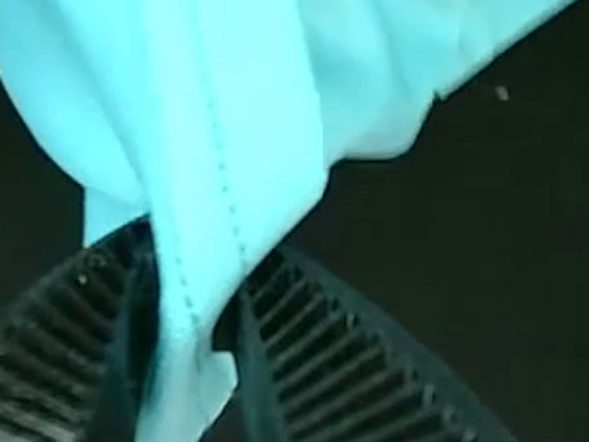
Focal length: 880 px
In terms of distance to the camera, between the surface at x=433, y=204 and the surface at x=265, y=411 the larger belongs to the surface at x=433, y=204.
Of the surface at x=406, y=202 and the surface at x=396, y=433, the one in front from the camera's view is the surface at x=396, y=433.
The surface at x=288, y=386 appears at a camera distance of 10 centimeters.
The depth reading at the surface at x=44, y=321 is 11 centimeters.
